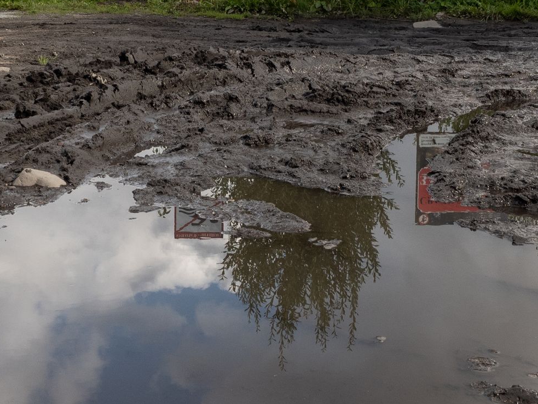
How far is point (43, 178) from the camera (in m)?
4.961
